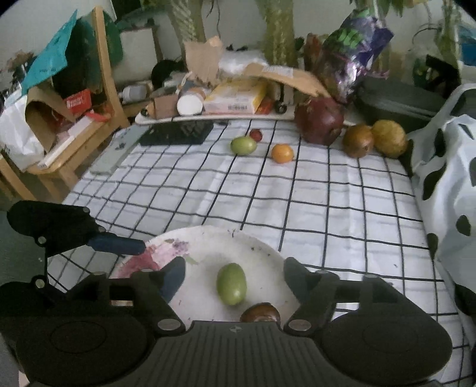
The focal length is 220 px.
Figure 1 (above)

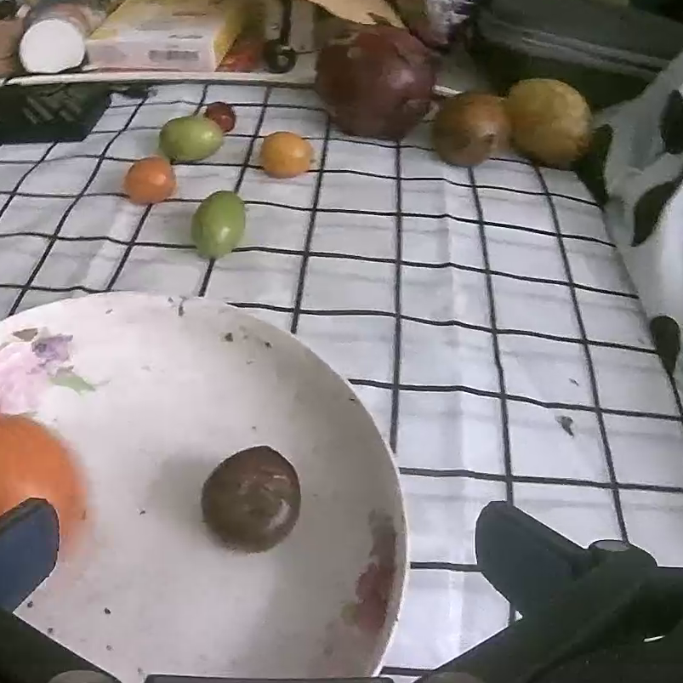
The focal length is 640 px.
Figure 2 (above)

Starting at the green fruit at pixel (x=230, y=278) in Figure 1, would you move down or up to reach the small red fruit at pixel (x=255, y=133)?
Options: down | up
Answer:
up
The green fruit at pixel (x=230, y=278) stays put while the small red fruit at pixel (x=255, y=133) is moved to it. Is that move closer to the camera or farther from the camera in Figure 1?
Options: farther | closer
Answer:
closer
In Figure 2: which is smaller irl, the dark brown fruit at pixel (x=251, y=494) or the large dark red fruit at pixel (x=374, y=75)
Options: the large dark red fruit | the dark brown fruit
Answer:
the dark brown fruit
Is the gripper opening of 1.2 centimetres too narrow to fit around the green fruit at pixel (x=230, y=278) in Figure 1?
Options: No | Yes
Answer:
Yes
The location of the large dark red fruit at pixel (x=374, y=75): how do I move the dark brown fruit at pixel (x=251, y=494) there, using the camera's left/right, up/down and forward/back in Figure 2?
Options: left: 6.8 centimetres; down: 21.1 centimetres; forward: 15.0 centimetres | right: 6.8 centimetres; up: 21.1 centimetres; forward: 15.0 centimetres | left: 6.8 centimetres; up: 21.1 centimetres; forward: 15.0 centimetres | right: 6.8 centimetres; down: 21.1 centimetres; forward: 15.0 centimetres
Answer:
right: 6.8 centimetres; up: 21.1 centimetres; forward: 15.0 centimetres
